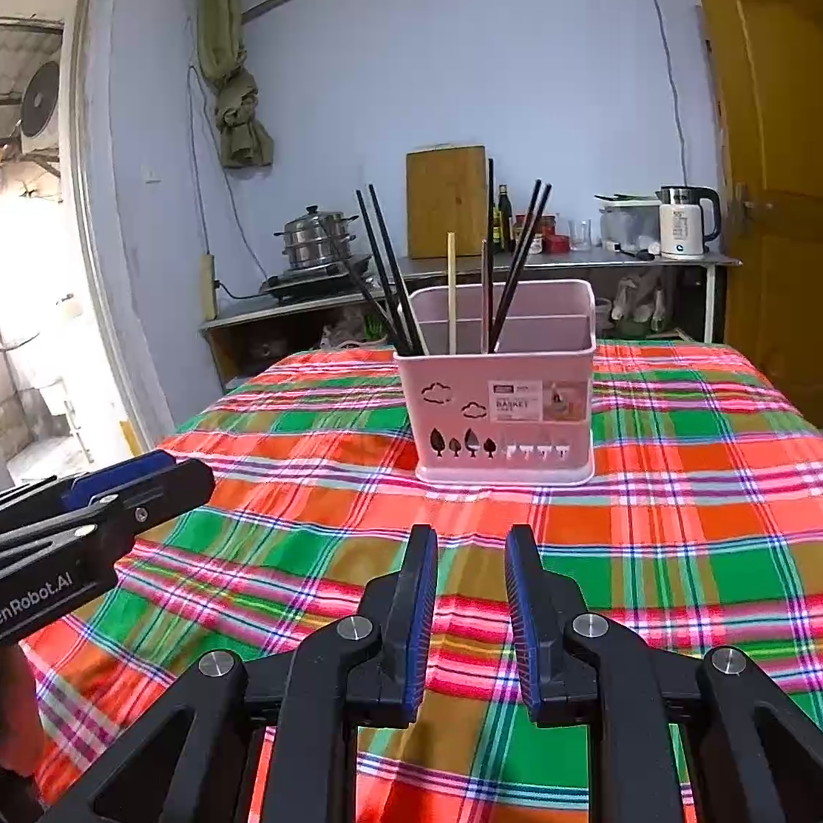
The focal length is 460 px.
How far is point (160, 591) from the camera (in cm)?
26.2
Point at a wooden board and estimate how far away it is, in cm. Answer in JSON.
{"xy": [443, 180], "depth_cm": 154.7}
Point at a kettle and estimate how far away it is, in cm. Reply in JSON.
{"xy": [682, 217], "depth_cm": 117.3}
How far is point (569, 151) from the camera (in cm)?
149.2
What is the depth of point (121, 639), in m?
0.221
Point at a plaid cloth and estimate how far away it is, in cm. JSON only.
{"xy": [719, 521], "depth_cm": 27.4}
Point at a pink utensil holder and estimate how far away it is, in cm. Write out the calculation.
Pixel: (505, 418)
Edges: (402, 384), (591, 382)
Size in the image = sqrt((591 - 402)**2 + (384 - 382)**2) = 189 px
Actual size ~ 13.7 cm
Depth = focal length * actual size / size in the image = 460 * 13.7 / 189 = 33.3 cm
